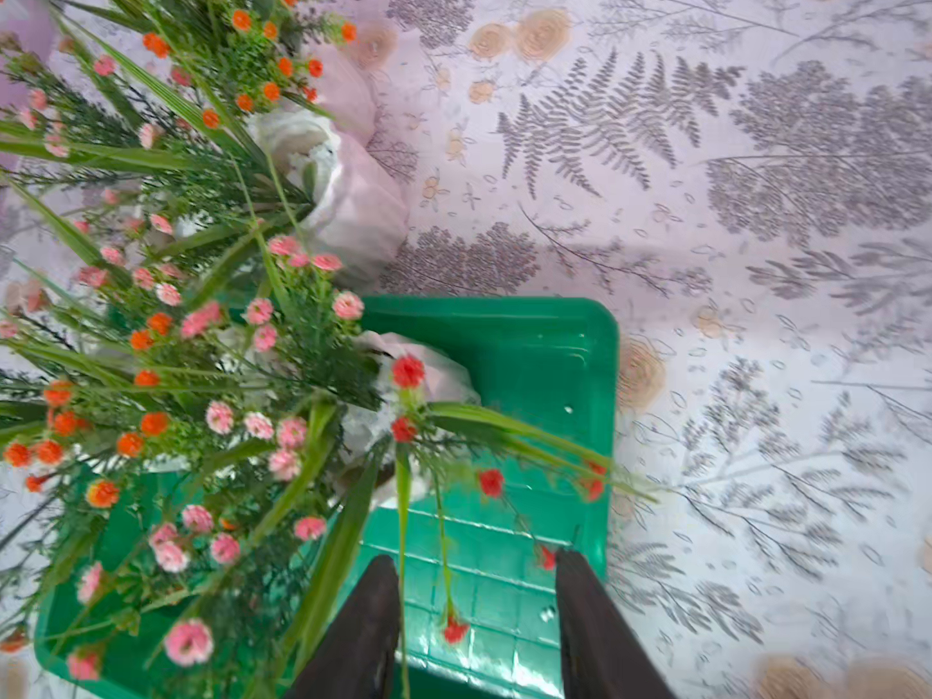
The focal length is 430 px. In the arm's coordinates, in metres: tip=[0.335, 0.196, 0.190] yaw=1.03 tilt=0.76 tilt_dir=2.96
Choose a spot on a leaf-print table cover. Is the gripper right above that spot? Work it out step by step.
Leaf-print table cover: pixel (787, 155)
Where the gripper would land: (568, 500)
Gap right in the image ≈ 0.135 m
Gap up in the image ≈ 0.185 m
Image right, in the arm's axes = (cos(yaw), sin(yaw)) = (cos(1.03), sin(1.03)) = (0.515, 0.857)
Image up, in the arm's axes = (-sin(yaw), cos(yaw)) = (-0.857, 0.515)
Move = gap right · image right + gap up · image up = 0.135 · (0.515, 0.857) + 0.185 · (-0.857, 0.515) = (-0.089, 0.211) m
New position = tip + move = (0.335, 0.196) + (-0.089, 0.211) = (0.246, 0.407) m
Length of the move = √((-0.089)² + 0.211²) = 0.229 m
Lined up (within 0.02 m)? 0.229 ≥ 0.02, so no
